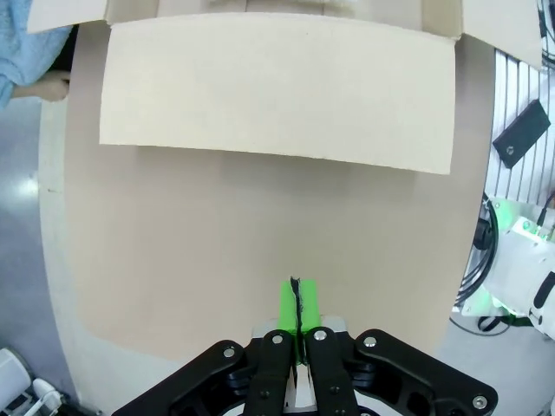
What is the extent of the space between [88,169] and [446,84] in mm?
454

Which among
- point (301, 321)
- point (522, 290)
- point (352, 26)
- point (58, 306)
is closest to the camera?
point (301, 321)

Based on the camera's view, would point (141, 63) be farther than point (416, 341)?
No

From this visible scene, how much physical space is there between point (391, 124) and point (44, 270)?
199.3 centimetres

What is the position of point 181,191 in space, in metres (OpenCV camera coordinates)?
(-0.120, -0.025, 0.390)

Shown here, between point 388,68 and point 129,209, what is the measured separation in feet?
1.19

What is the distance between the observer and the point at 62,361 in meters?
1.66

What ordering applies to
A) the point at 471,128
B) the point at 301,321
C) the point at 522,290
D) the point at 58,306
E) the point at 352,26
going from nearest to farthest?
1. the point at 301,321
2. the point at 352,26
3. the point at 471,128
4. the point at 522,290
5. the point at 58,306

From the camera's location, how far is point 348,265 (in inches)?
15.29

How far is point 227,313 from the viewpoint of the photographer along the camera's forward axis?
421mm

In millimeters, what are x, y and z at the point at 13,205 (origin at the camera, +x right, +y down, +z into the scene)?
(-1615, -35, 1450)

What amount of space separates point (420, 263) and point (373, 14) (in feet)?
1.06

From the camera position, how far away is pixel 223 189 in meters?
0.38

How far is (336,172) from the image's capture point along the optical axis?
1.201 ft

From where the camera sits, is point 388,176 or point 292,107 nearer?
point 292,107

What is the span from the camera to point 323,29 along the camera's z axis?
0.783ft

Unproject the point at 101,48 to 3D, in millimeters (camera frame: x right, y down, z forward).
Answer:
(-247, -231, 356)

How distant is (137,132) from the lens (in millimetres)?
270

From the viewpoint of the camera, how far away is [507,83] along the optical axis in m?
0.44

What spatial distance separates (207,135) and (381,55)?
167 millimetres

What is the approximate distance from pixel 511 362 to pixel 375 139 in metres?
1.79

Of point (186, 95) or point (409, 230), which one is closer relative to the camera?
point (186, 95)

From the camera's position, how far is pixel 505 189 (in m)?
0.48
